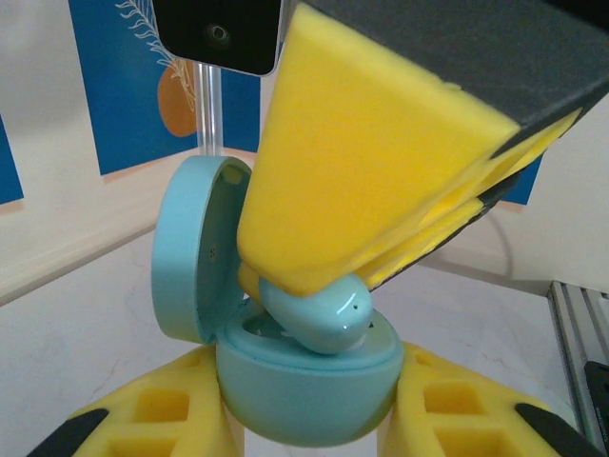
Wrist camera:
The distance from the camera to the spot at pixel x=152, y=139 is 713 mm.
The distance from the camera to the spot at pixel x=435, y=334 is 504 mm.
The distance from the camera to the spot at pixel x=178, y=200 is 61 mm.
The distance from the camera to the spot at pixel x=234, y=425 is 72 mm.
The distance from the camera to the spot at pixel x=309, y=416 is 62 mm.
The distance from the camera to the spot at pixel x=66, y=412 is 369 mm.
